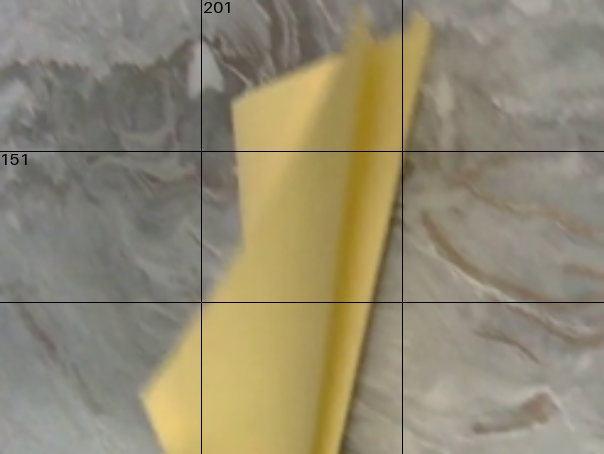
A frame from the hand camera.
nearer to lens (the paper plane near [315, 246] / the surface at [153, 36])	paper plane near [315, 246]
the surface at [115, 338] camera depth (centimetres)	32.4
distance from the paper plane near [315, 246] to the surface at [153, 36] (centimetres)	13.2
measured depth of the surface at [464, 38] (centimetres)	16.6
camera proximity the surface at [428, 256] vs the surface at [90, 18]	surface at [428, 256]
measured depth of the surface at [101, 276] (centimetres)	32.9
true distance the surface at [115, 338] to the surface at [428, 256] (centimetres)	18.2
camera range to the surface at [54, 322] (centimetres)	37.8
